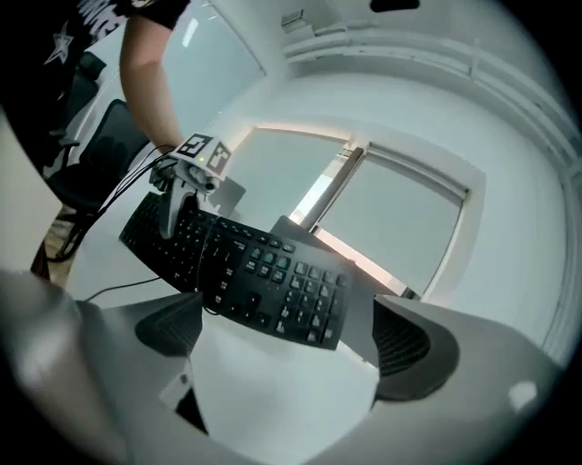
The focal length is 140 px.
- Is the surface at (x=383, y=122) or the surface at (x=296, y=143) the nearer one?
- The surface at (x=383, y=122)
- Compared with the surface at (x=277, y=233), is the surface at (x=196, y=197) closer to the camera? (yes/no)
- Yes
- Quick one: depth of the surface at (x=242, y=238) (millimeters)? A rough figure will do.
- 200 millimetres
- Give me the depth of the surface at (x=276, y=104). [millimeters] A rough figure will do.
- 957 millimetres
- Estimate how far from the lens the surface at (x=185, y=232) is. [millimeters] A rough figure will do.
- 192 millimetres
- Calculate the distance from the surface at (x=276, y=104) to the surface at (x=383, y=122). [millimeters] A rough figure will do.
- 892 millimetres
